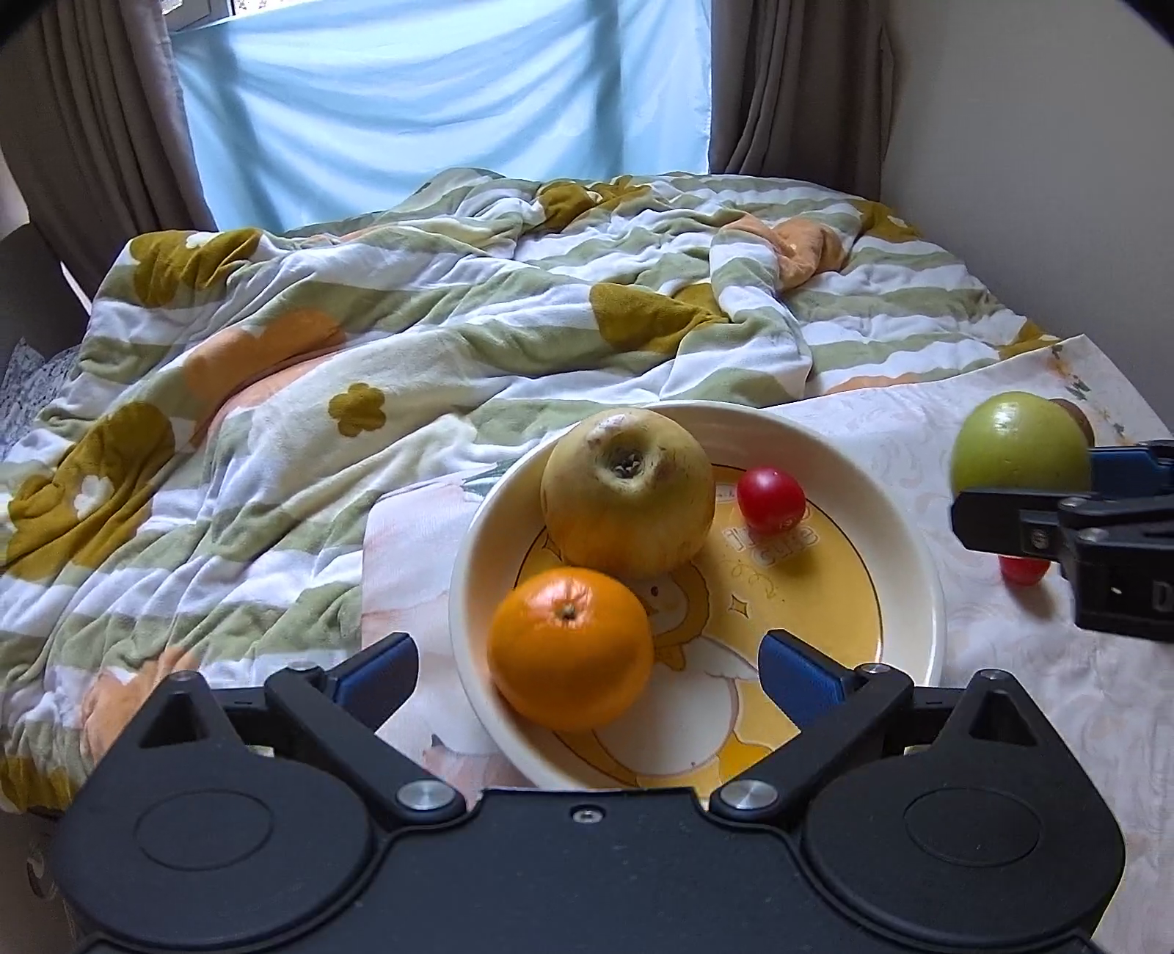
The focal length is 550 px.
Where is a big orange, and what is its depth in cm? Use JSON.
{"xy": [572, 634], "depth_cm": 16.9}
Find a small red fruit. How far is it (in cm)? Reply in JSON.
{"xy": [772, 501], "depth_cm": 23.1}
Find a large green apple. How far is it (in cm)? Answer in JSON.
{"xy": [1017, 442], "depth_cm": 12.2}
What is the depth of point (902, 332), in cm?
66.8
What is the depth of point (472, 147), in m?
1.10
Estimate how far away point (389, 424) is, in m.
0.57
